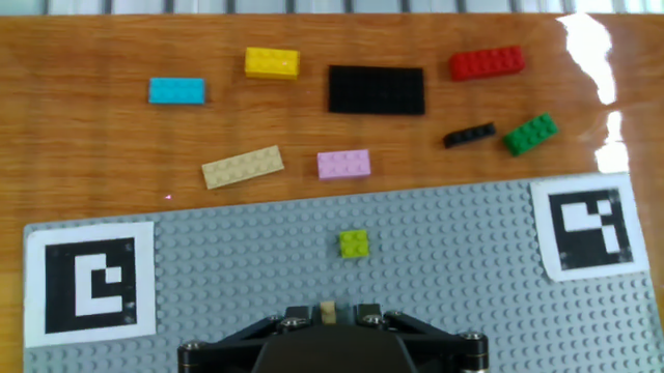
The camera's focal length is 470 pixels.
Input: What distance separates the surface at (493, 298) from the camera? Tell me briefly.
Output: Close to 0.290 meters.
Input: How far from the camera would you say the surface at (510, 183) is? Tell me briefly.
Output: Looks like 0.306 meters.
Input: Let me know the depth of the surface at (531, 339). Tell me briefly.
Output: The surface at (531, 339) sits about 0.289 meters away.
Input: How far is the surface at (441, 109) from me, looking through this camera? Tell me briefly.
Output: The camera is 0.315 meters from the surface at (441, 109).
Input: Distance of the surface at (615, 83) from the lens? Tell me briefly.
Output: Roughly 0.330 meters from the viewpoint.
